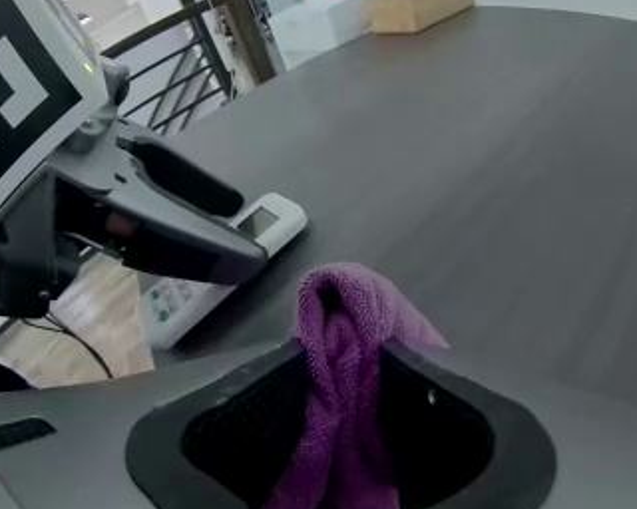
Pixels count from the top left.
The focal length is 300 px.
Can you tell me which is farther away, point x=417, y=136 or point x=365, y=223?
point x=417, y=136
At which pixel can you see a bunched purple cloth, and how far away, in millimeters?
x=335, y=340, 106 millimetres
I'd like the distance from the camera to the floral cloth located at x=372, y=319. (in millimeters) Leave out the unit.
Can't see any floral cloth.
